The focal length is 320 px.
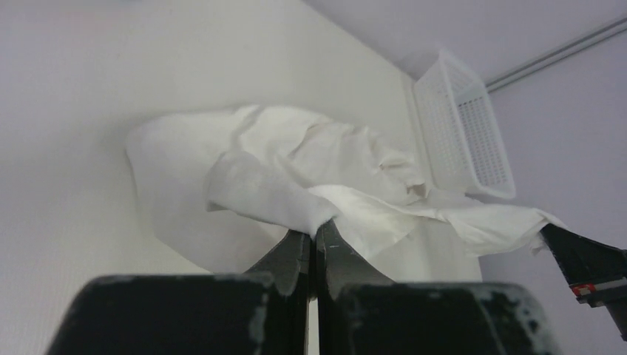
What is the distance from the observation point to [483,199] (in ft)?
2.794

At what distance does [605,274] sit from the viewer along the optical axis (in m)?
0.353

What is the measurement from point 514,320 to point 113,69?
40.1cm

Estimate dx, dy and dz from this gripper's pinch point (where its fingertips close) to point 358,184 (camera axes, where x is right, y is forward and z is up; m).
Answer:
(0.065, 0.357, 0.010)

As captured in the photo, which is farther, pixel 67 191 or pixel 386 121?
pixel 386 121

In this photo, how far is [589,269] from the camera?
364mm

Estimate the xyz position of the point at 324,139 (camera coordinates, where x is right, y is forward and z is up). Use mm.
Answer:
(9, 492, 61)

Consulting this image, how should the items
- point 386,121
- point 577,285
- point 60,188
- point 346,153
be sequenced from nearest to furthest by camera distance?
point 60,188 → point 577,285 → point 346,153 → point 386,121

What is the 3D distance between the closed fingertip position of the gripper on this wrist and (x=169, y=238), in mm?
225

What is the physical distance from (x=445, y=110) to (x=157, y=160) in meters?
0.610

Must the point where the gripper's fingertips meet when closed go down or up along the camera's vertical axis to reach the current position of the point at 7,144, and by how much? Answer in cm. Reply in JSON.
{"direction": "up", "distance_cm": 4.6}

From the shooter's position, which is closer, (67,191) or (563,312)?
(67,191)

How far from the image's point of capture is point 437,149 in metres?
0.732

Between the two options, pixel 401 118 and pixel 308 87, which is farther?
pixel 401 118

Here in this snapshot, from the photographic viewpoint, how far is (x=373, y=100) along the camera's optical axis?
2.180 ft

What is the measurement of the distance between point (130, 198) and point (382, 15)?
1.961 ft

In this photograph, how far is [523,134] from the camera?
0.827 metres

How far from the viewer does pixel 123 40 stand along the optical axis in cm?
34.7

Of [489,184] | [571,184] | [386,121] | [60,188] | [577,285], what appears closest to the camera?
[60,188]

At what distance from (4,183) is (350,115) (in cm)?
47.4

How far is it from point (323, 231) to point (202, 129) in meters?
0.297

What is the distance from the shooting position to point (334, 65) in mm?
607

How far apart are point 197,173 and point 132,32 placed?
0.178 m

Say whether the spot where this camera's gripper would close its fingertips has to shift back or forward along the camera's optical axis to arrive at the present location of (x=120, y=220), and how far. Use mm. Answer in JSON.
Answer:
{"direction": "forward", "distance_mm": 146}

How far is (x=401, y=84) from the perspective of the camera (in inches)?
30.64

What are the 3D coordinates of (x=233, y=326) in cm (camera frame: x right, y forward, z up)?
(-0.8, 3.1, -1.4)

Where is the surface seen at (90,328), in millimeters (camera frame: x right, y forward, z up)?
(-22, 30, -14)
